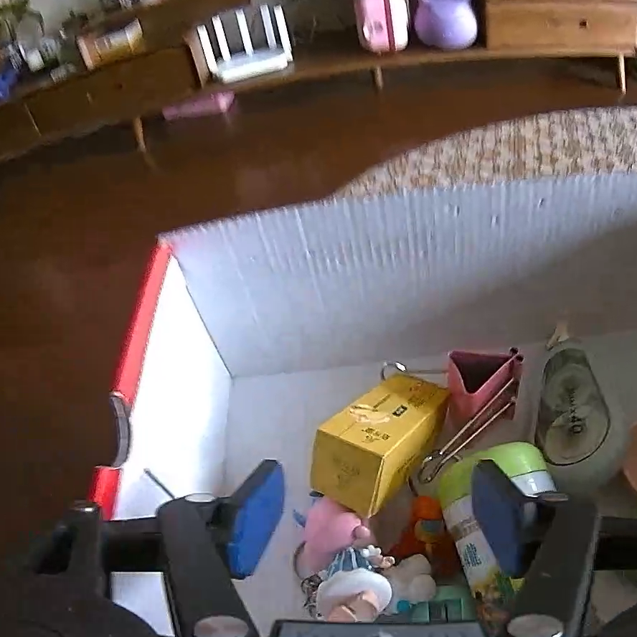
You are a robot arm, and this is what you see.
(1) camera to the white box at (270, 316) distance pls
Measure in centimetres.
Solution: About 27.3 cm.
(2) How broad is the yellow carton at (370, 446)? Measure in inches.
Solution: About 1.6 in.
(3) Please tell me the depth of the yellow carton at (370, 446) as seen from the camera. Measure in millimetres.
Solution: About 217 mm.
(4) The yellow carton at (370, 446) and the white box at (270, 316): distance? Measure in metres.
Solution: About 0.095 m.
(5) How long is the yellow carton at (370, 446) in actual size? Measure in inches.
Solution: About 2.8 in.
